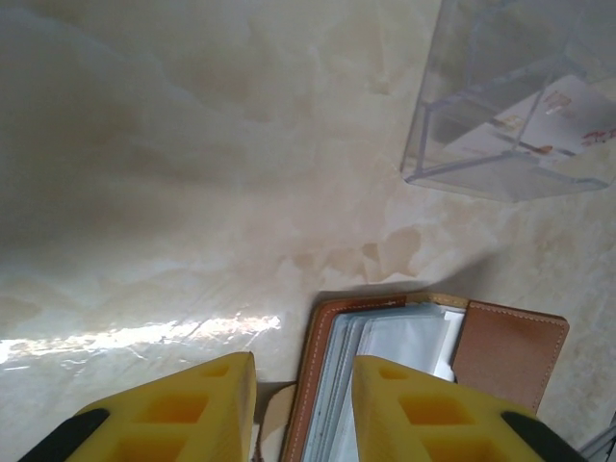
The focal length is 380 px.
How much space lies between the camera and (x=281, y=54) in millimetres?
125

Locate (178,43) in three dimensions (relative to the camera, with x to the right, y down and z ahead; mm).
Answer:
(-35, -55, 108)

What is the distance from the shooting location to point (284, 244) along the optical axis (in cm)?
14.8

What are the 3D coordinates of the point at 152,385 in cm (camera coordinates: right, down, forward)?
(-2.9, 3.0, 7.3)

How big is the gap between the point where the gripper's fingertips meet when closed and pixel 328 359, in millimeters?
81

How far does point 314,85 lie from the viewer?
0.14 m

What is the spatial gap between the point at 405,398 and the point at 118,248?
9.1 cm

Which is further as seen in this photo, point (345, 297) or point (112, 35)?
point (345, 297)

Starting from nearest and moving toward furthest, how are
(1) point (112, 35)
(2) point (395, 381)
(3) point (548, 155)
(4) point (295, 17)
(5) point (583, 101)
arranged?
(2) point (395, 381) < (1) point (112, 35) < (4) point (295, 17) < (5) point (583, 101) < (3) point (548, 155)

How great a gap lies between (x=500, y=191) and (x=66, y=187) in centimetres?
21.6

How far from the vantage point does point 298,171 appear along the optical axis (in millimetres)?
142

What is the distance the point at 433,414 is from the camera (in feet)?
0.24

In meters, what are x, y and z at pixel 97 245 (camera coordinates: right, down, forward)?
(-0.060, 0.003, 0.111)

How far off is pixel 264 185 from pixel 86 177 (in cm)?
5.6

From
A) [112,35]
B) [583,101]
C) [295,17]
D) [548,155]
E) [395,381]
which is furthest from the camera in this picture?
[548,155]

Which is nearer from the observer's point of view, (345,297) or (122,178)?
(122,178)

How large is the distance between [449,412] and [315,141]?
0.332ft

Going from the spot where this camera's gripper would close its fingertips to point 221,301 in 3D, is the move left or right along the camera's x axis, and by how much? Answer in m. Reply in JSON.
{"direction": "left", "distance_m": 0.030}

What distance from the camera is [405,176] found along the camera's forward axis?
0.17 m

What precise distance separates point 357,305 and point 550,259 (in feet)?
0.65

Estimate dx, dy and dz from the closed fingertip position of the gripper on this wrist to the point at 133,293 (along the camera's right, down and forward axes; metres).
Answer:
(-0.055, -0.015, 0.027)

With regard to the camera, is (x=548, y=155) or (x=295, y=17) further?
(x=548, y=155)

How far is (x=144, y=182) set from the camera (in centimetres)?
11.4

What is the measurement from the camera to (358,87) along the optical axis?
0.478 feet

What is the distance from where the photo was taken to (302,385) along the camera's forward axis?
0.17 m

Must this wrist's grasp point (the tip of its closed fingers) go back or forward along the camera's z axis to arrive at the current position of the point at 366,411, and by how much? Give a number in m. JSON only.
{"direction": "back", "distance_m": 0.017}

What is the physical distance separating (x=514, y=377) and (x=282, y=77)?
0.671 feet
